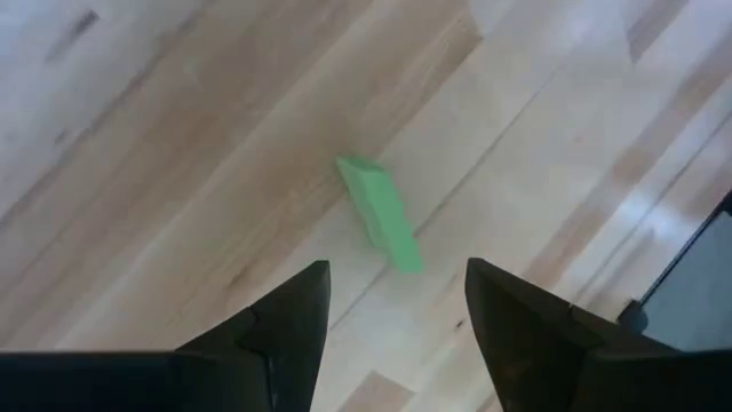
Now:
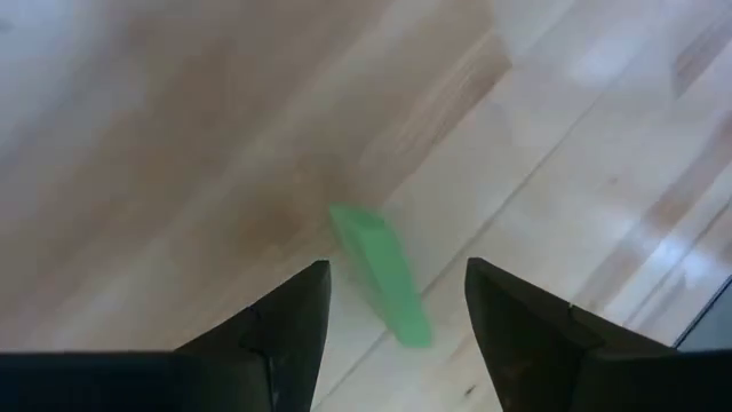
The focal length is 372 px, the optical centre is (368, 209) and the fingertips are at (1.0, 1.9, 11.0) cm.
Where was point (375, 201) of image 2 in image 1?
[374, 151]
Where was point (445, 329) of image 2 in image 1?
[437, 266]
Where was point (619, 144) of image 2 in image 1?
[580, 108]
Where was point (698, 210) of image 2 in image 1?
[659, 169]
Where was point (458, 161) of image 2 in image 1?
[441, 120]
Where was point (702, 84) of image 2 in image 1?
[655, 51]
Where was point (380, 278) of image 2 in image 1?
[380, 219]
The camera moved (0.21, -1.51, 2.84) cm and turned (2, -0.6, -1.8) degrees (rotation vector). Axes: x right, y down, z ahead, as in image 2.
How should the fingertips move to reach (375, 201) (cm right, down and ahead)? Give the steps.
In image 1: (374, 151)
Lens distortion: small
Corrected for the turn = (374, 151) rotated by (-2, 0.6, 1.8) degrees = (379, 164)
Shift in y = 164 − 201 = -37 px
Pixels from centre = 164 − 209 = -45 px
Depth = (focal length × move down − pixels from centre × move ahead) ÷ shift = (372 × (-1.51) − (-45) × 2.84) ÷ (-37) = (-561.72 − (-127.8)) ÷ (-37) = -433.92 ÷ (-37) = 11.7 cm
Right of the camera = (x − centre x) × depth ÷ focal length = (375 − 368) × 11.7 ÷ 372 = 0.2 cm
Down from the camera = (y − centre y) × depth ÷ focal length = (201 − 209) × 11.7 ÷ 372 = -0.3 cm
From the fingertips = (right, down, depth) − fingertips = (0.2, -0.3, 11.7) − (1.0, 1.9, 11.0) = (-0.8, -2.2, 0.7) cm
If I closed now, would that point be between the fingertips? maybe
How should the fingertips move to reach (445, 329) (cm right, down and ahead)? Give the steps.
In image 1: (437, 266)
Lens distortion: small
Corrected for the turn = (437, 266) rotated by (-2, 0.6, 1.8) degrees = (439, 282)
Shift in y = 282 − 329 = -47 px
Pixels from centre = 282 − 209 = 73 px
Depth = (focal length × move down − pixels from centre × move ahead) ÷ shift = (372 × (-1.51) − 73 × 2.84) ÷ (-47) = (-561.72 − 207.32) ÷ (-47) = -769.04 ÷ (-47) = 16.4 cm
Right of the camera = (x − centre x) × depth ÷ focal length = (445 − 368) × 16.4 ÷ 372 = 3.4 cm
Down from the camera = (y − centre y) × depth ÷ focal length = (329 − 209) × 16.4 ÷ 372 = 5.3 cm
From the fingertips = (right, down, depth) − fingertips = (3.4, 5.3, 16.4) − (1.0, 1.9, 11.0) = (2.4, 3.4, 5.4) cm
If I closed now, would that point be between the fingertips? no
